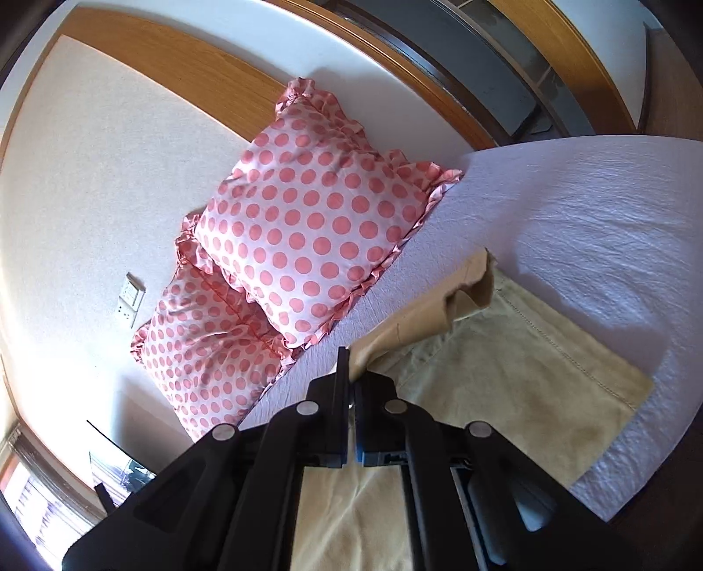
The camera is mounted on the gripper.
[request] Tell me the distance from the viewpoint to the spot at pixel 375,470. I need it in inches.
[reply] 6.5
[request] Find the distance between the spot at pixel 349,112 and the spot at pixel 317,140. I need it in inches.
[reply] 7.0
[request] How far is it from the spot at pixel 211,417 over to the spot at pixel 375,470 (inches)?
[reply] 21.9
[request] Please compute the straight-line distance between the spot at pixel 217,257 and the spot at pixel 195,275. I need it in inches.
[reply] 4.6
[request] From where this photo was taken, how far away is the spot at pixel 349,112 (inches)?
[reply] 21.1
